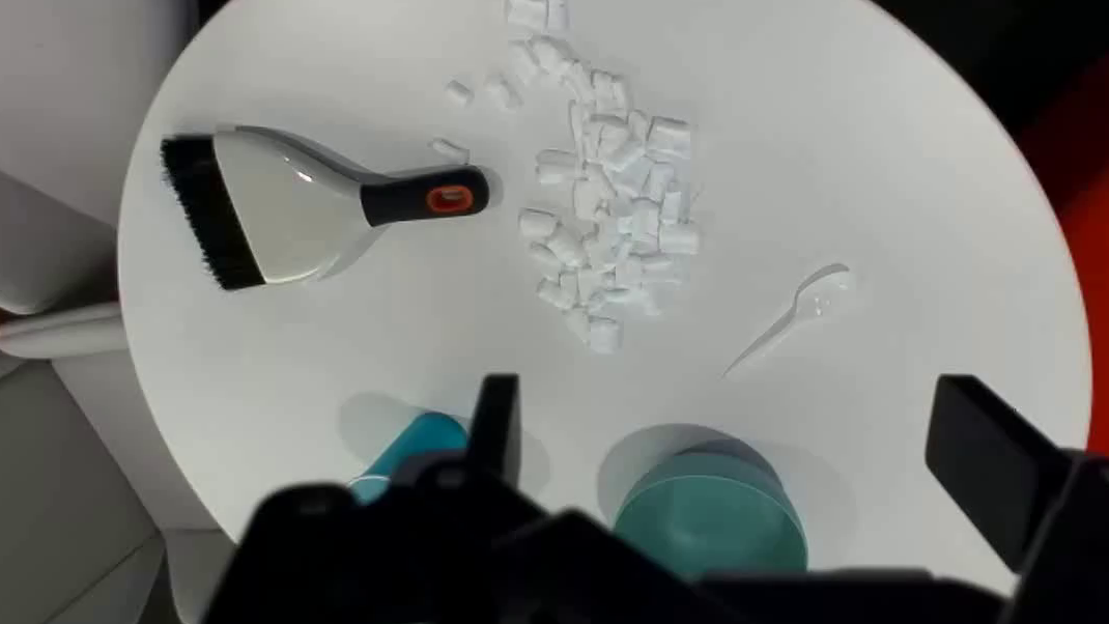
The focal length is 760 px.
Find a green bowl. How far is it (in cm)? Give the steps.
Position in the image: (710, 520)
Endpoints: (616, 521), (793, 508)
Apparent span = √((793 - 616)² + (521 - 508)²) = 177 px
Real span ≈ 16.5 cm
Depth = focal length · real span / apparent span = 760 · 16.5 / 177 = 70.8 cm
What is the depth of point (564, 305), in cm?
64.8
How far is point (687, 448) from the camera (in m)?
0.702
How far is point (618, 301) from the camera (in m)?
0.634
